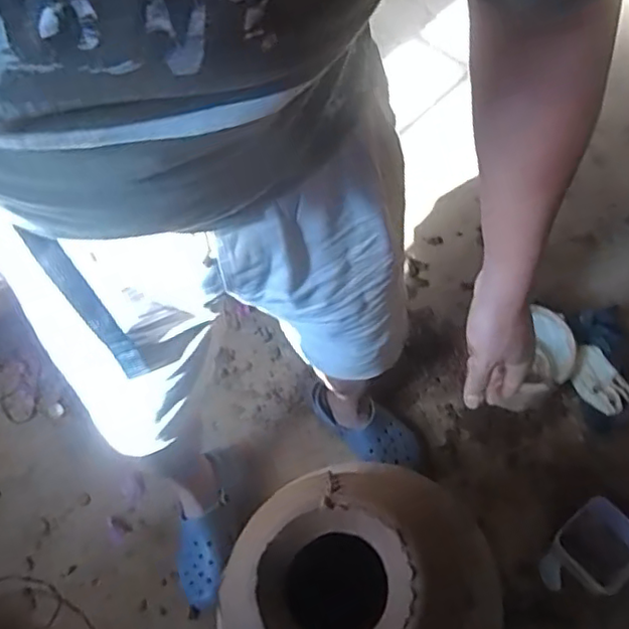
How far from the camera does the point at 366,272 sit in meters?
0.643

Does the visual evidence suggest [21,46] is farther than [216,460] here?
No

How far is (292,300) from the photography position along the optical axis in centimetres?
62.9

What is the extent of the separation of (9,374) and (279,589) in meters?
1.007

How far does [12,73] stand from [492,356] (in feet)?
1.451

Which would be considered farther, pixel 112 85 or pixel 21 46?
pixel 112 85

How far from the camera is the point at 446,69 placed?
1.635m

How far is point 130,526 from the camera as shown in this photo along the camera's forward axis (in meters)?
1.211

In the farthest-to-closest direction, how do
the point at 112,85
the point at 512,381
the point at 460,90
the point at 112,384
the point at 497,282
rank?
the point at 460,90 → the point at 112,384 → the point at 512,381 → the point at 497,282 → the point at 112,85

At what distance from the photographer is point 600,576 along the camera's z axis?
977 millimetres

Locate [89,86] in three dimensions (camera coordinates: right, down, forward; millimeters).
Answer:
(-81, -83, 247)

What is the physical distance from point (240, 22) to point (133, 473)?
1158 millimetres

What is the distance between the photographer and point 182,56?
0.773 feet

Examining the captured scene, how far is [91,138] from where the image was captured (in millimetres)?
289

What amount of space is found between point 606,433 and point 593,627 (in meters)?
0.362

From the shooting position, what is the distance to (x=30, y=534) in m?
1.249

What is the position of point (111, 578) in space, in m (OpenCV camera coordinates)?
(-0.371, 0.492, 1.178)

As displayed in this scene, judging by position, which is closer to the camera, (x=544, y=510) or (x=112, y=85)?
(x=112, y=85)

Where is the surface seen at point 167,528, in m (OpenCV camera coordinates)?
(-0.272, 0.408, 1.194)

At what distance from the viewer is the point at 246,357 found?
1335mm

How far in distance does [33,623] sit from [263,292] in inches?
36.26

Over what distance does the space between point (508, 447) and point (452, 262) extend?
44.0 centimetres

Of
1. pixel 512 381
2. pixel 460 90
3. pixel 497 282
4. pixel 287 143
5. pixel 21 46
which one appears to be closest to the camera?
pixel 21 46
